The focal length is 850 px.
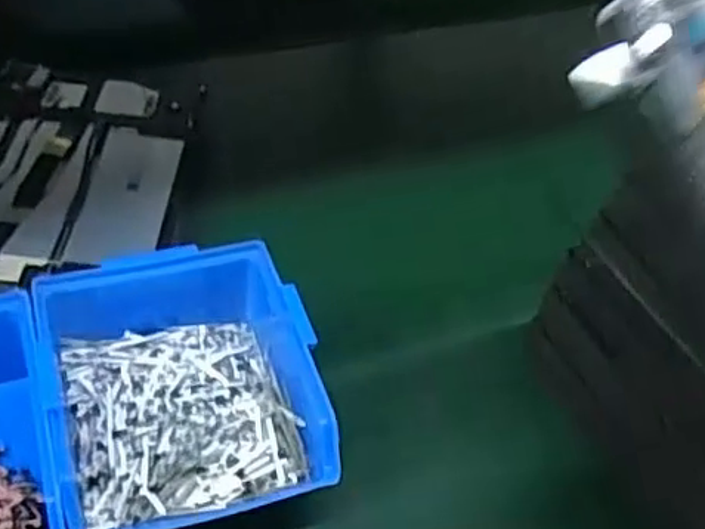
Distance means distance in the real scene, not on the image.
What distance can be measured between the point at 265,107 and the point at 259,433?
1.379ft

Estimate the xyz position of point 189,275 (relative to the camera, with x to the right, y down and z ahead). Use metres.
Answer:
(-0.087, 0.006, 0.451)

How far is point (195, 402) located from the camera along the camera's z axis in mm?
423

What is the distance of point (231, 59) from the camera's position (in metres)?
0.749

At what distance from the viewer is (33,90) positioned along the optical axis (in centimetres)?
60.0

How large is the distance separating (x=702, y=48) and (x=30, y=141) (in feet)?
1.496

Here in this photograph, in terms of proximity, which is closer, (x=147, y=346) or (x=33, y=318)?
(x=33, y=318)

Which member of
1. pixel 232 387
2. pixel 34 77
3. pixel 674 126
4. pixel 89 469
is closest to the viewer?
pixel 674 126

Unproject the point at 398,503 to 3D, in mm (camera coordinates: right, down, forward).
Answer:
(21, 116, 413)

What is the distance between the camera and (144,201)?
1.761ft

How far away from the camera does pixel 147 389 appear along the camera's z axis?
0.427 metres

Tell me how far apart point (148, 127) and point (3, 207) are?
116 mm

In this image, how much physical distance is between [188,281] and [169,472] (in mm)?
105

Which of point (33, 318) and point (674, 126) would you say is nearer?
point (674, 126)

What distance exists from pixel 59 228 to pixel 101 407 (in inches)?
5.74

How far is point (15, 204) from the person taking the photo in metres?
0.522

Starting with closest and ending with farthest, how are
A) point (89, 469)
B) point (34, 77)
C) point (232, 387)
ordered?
point (89, 469) → point (232, 387) → point (34, 77)

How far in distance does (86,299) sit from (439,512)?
0.208 m

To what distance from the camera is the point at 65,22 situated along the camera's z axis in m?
0.708

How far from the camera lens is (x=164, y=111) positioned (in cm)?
60.2

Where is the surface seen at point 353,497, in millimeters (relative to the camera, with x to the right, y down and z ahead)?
(0, 114, 414)

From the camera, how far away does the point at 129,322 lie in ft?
1.496

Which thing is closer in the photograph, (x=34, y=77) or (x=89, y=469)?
(x=89, y=469)
